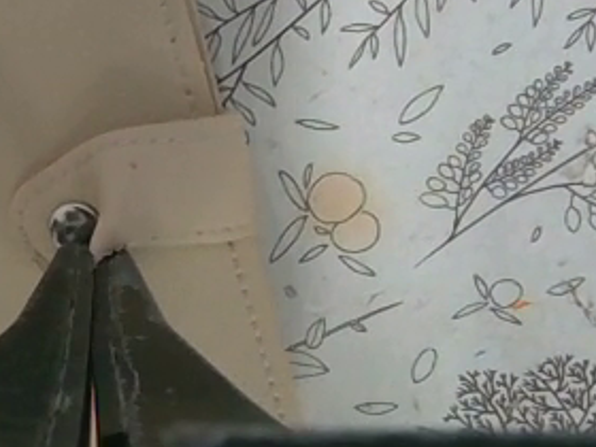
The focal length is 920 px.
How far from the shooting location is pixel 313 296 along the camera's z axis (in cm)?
17.5

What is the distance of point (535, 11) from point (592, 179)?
1.27 inches

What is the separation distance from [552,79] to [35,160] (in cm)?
9.0

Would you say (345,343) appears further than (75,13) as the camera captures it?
Yes

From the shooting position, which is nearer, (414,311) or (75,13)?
(75,13)

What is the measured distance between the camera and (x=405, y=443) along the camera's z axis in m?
0.035

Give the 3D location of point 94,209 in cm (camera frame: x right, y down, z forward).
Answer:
(-3.4, -0.2, 15.2)

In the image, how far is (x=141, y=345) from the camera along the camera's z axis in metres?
0.099

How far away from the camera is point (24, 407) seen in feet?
0.264

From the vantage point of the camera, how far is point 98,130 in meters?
0.151

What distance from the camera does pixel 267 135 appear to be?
164 mm

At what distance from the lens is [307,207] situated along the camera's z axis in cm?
17.0

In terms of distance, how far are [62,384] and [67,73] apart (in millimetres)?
75

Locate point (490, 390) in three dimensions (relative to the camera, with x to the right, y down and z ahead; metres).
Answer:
(0.035, 0.031, 0.187)

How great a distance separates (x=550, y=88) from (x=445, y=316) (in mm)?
45

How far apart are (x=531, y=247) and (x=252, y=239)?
51 mm

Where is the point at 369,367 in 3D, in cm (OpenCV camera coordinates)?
(1.2, 2.7, 18.2)

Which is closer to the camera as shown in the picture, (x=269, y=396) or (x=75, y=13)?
(x=75, y=13)

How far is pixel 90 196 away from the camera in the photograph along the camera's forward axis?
0.498 ft

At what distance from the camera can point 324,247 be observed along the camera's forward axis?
172 millimetres
